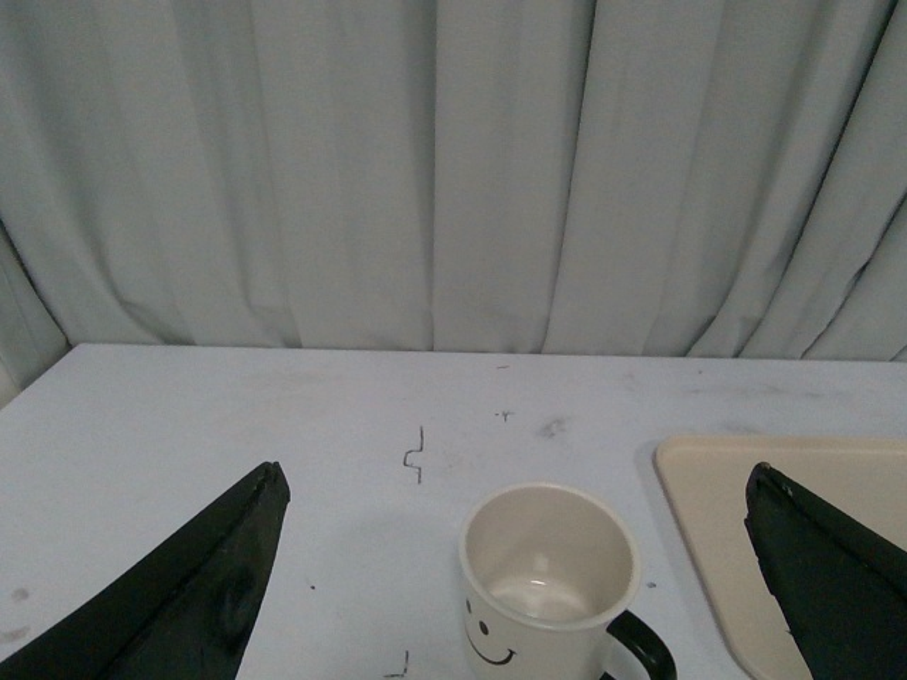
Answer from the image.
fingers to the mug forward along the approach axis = 17 centimetres
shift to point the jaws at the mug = right by 5 centimetres, down by 26 centimetres
